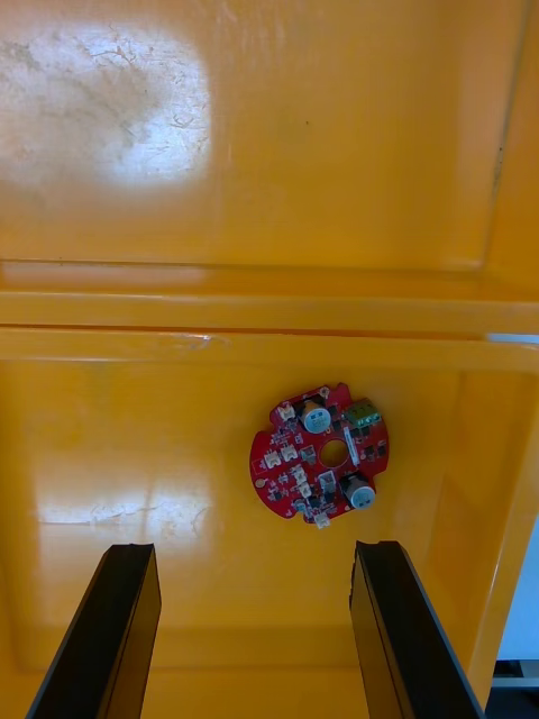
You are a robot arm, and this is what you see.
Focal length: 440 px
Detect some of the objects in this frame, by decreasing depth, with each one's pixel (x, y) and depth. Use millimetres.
- red circuit board: [288, 473], 273 mm
- yellow plastic bin: [212, 212], 239 mm

